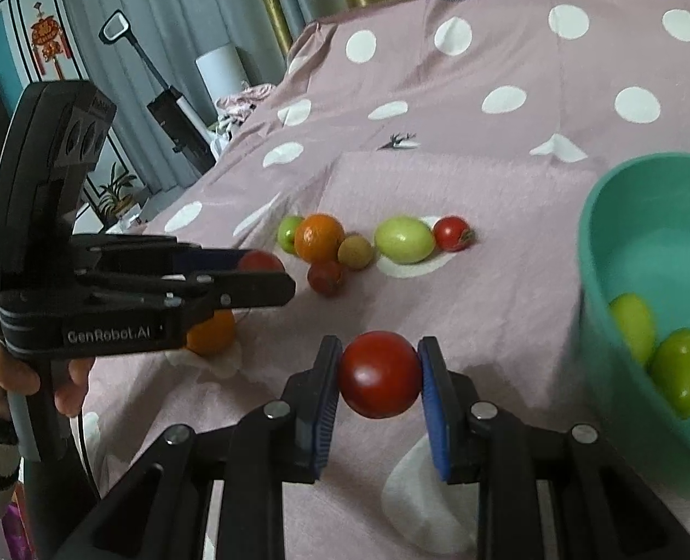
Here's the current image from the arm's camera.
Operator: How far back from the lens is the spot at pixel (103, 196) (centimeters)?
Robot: It's 188.5 cm away.
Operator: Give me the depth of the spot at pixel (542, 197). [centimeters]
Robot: Approximately 22.2 cm.
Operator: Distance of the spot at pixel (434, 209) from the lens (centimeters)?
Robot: Roughly 27.9 cm from the viewpoint.
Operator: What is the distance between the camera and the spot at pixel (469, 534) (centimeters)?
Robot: Its depth is about 8.8 cm.
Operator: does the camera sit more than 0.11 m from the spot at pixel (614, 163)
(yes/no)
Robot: Yes.
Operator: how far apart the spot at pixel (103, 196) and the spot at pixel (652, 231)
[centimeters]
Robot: My estimate is 265.6 cm.
